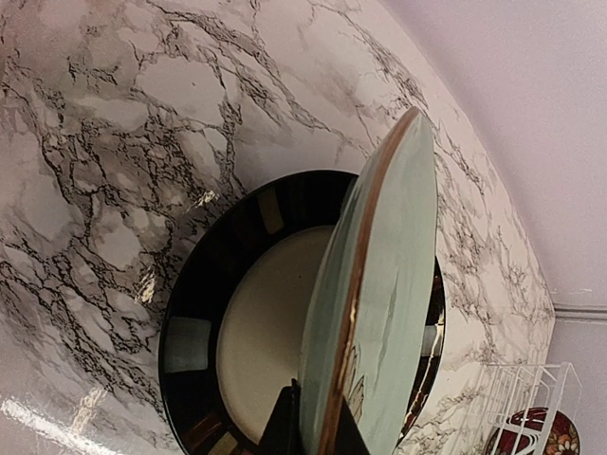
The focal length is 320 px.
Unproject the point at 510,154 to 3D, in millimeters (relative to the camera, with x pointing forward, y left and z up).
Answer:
(390, -289, 113)

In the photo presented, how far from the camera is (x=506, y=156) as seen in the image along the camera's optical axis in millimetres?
396

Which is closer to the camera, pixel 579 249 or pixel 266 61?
pixel 266 61

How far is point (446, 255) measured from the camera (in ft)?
0.995

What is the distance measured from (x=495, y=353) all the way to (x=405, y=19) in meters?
0.449

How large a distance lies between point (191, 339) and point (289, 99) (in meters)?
0.164

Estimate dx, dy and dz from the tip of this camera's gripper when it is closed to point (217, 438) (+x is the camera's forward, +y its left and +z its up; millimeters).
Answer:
(49, 50, -55)

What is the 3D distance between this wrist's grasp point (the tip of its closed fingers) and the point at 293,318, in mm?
95

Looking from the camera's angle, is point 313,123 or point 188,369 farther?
point 313,123

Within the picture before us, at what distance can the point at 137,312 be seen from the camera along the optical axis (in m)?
0.146

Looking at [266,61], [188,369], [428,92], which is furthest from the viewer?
[428,92]

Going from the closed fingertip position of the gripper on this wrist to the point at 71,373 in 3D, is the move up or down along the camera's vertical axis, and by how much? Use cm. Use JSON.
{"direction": "down", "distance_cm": 1.8}

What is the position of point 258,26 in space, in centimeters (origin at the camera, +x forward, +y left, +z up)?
(19.5, 3.7, 14.9)

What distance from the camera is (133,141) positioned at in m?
0.148

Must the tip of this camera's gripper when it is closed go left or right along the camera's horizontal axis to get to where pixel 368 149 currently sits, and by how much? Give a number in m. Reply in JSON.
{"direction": "right", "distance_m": 0.046}

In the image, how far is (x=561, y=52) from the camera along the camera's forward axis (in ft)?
0.772

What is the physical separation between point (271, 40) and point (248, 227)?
0.142m

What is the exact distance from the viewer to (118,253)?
142mm

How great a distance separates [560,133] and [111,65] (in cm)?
47.3

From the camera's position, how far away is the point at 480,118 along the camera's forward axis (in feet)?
1.212

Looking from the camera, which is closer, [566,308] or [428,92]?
[428,92]

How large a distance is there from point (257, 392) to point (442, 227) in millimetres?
232

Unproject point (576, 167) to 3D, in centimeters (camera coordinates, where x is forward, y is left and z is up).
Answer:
(33.7, -37.6, 9.4)

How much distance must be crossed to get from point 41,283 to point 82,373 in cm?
5.0

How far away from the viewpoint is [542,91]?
287mm

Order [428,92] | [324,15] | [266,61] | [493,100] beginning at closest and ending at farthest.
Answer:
1. [266,61]
2. [324,15]
3. [428,92]
4. [493,100]

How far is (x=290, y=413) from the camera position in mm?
75
